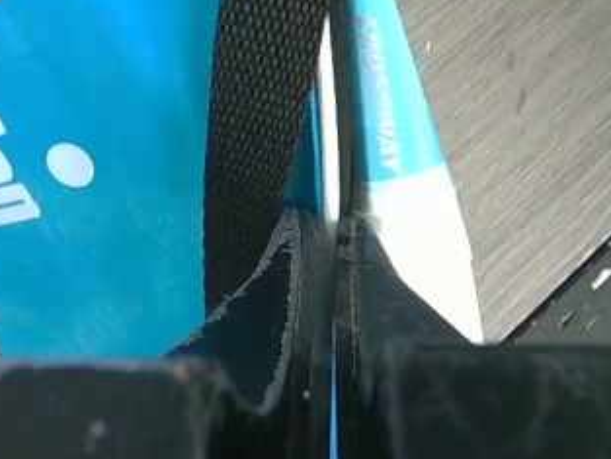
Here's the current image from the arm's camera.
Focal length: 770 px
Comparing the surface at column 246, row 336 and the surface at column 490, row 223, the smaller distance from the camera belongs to the surface at column 246, row 336.
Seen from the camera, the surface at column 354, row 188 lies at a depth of 145mm.
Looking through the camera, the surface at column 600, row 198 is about 287mm away.
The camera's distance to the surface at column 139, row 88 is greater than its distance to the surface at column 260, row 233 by 26mm.
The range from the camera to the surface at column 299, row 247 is 124mm.
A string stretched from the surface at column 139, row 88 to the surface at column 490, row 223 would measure 145mm.
